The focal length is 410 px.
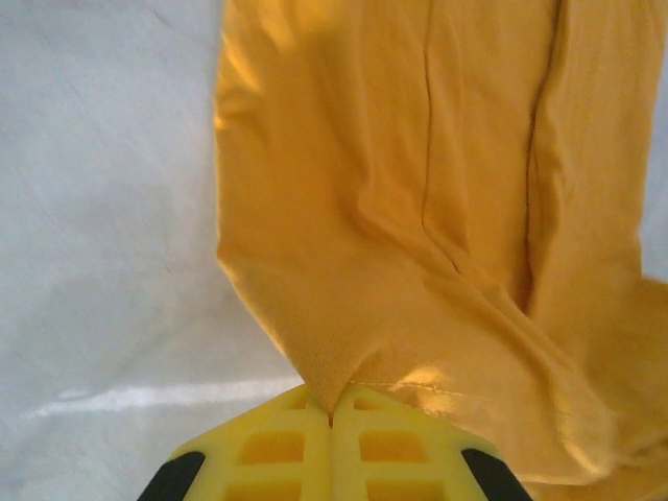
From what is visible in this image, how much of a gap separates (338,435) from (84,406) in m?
0.114

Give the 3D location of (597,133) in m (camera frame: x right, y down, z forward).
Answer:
(0.162, -0.071, 0.244)

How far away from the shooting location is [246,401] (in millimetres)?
165

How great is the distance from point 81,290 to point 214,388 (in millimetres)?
60

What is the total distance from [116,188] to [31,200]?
25 mm

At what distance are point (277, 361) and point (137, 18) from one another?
13.6 centimetres

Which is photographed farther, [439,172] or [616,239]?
[616,239]

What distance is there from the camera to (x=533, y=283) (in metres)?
0.230

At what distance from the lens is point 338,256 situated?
0.566ft

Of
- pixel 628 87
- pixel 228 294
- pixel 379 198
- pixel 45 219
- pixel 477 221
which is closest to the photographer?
pixel 45 219

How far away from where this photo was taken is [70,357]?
13.7 centimetres

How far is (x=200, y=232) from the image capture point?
0.500 feet

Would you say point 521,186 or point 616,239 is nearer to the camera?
point 521,186

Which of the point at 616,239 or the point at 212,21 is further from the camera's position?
the point at 616,239

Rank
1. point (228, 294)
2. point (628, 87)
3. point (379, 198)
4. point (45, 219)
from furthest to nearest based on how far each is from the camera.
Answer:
point (628, 87), point (379, 198), point (228, 294), point (45, 219)

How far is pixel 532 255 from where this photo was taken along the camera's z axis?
0.748 ft

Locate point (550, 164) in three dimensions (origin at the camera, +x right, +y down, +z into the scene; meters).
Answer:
(0.122, -0.048, 0.223)

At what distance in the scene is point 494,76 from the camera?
20.5 centimetres

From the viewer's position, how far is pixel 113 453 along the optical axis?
5.72 inches

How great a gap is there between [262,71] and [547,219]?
0.170m

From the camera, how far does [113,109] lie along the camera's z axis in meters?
0.137

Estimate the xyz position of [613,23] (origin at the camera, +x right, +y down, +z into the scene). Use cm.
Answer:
(17.0, -13.6, 24.1)

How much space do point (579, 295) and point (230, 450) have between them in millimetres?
251
